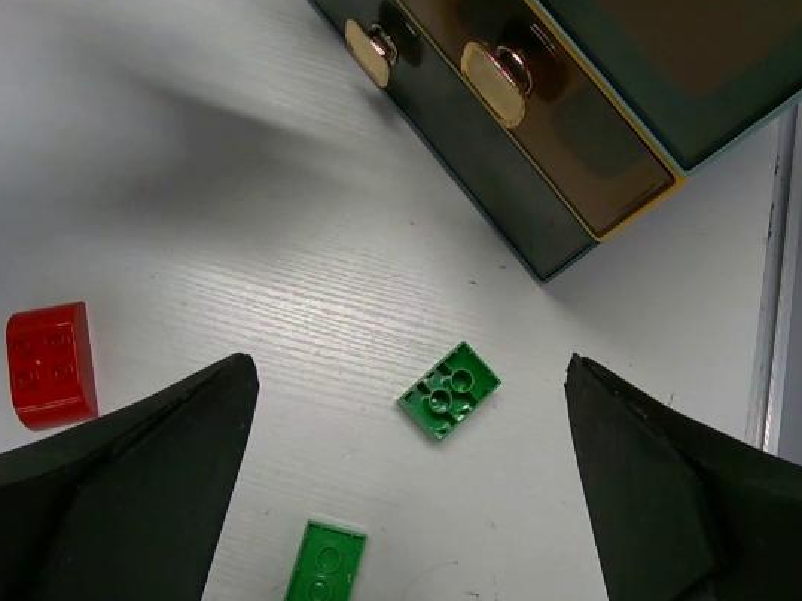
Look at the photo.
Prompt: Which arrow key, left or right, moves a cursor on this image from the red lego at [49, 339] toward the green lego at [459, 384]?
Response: Right.

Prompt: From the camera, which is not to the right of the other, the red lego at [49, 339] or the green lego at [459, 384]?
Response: The red lego.

